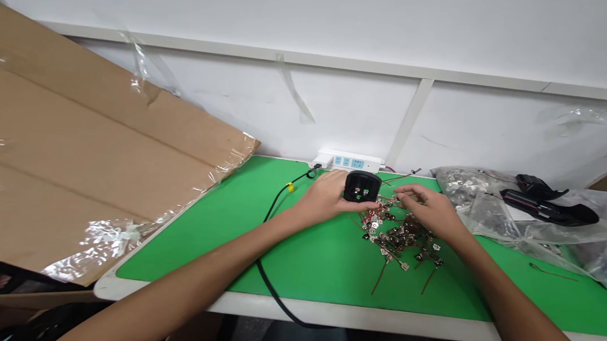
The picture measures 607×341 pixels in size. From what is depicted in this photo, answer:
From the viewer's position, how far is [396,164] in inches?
19.25

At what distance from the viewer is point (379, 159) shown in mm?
448

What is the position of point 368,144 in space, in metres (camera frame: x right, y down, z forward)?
(0.177, -0.096, 0.462)

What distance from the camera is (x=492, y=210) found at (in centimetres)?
28.8

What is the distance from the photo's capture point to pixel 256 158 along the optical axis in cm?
55.6

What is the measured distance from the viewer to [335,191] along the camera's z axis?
282 millimetres

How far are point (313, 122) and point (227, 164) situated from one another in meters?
0.240

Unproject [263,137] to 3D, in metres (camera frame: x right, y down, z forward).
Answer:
(-0.109, -0.128, 0.559)

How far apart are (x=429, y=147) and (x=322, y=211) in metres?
0.376

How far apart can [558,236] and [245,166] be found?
686 millimetres

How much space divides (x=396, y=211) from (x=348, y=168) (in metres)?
0.200

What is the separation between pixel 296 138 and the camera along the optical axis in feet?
1.728

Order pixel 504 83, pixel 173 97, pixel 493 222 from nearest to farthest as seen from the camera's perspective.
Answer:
pixel 504 83
pixel 493 222
pixel 173 97

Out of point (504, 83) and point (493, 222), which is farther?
point (493, 222)

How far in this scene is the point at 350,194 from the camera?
29.0cm

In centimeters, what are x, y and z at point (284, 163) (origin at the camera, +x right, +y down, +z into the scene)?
(-4.9, -2.6, 53.5)

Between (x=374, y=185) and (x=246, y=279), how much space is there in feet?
0.848

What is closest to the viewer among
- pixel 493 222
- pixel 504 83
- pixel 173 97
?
pixel 504 83

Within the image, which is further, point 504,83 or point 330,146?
point 330,146

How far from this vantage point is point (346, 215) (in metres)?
0.364

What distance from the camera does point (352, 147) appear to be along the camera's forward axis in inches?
19.03

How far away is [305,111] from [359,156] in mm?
204

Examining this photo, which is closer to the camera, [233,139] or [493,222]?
[493,222]
